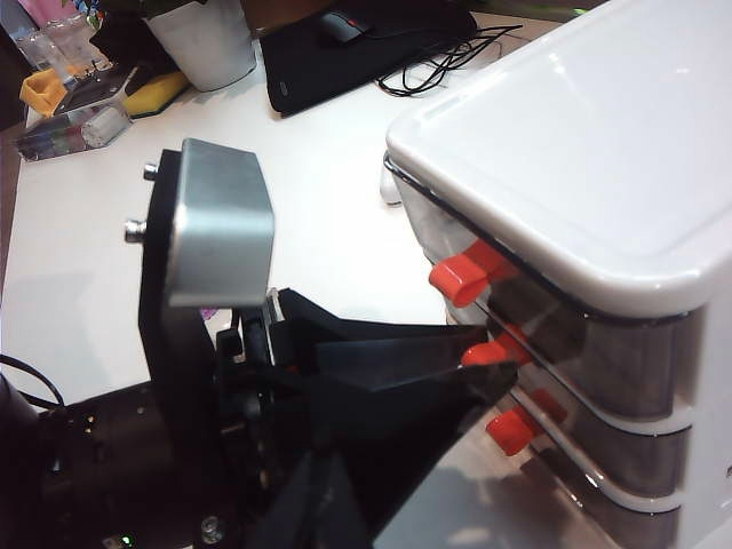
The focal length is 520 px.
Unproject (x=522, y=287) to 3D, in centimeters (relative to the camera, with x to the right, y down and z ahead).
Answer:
(4.5, 0.4, 15.6)

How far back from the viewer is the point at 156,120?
2.789ft

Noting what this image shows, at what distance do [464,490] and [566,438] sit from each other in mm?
76

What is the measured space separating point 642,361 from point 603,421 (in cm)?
3.5

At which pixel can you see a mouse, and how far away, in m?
[340, 26], 0.744 m

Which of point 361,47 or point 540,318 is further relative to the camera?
point 361,47

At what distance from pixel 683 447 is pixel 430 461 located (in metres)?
0.073

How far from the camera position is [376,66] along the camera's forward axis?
655 mm

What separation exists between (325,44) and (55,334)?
538 mm

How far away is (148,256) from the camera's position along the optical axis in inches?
4.75

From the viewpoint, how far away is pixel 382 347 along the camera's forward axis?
0.658 feet

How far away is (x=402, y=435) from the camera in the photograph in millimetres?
164

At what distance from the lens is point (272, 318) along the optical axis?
20.8cm

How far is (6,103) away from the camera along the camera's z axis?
4.005 ft

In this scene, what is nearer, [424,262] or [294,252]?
[424,262]

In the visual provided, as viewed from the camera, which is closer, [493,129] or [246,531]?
[246,531]

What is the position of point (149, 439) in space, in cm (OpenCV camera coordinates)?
(-6.7, 5.0, 15.8)

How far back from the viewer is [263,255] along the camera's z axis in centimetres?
12.6
